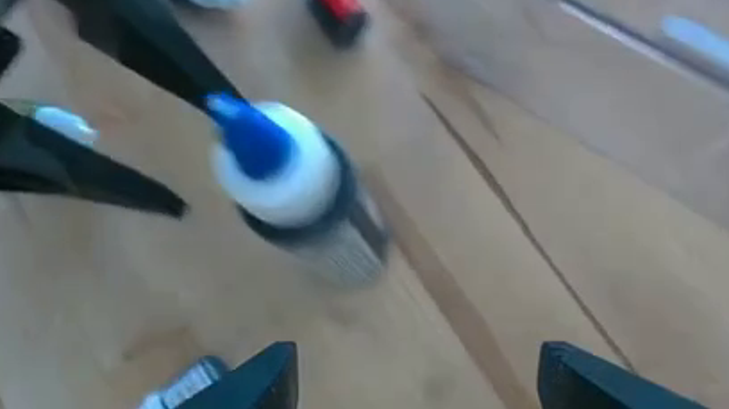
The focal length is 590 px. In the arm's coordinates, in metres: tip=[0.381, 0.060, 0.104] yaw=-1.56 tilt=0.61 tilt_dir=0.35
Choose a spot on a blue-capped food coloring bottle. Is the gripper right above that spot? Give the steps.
Blue-capped food coloring bottle: at (293, 183)
Going straight down, the gripper lands at: (473, 385)
Error right in the image ≈ -0.036 m
Error up in the image ≈ 0.046 m
Image right, in the arm's axes = (cos(yaw), sin(yaw)) = (cos(-1.56), sin(-1.56)) = (0.011, -1.000)
Image up, in the arm's axes = (-sin(yaw), cos(yaw)) = (1.000, 0.011)
Move = error right · image right + error up · image up = -0.036 · (0.011, -1.000) + 0.046 · (1.000, 0.011) = (0.046, 0.037) m
Goal = tip + move = (0.381, 0.060) + (0.046, 0.037) = (0.427, 0.097) m
Length of the move = √(0.046² + 0.037²) = 0.059 m
Lined up (within 0.02 m)? 0.059 ≥ 0.02, so no
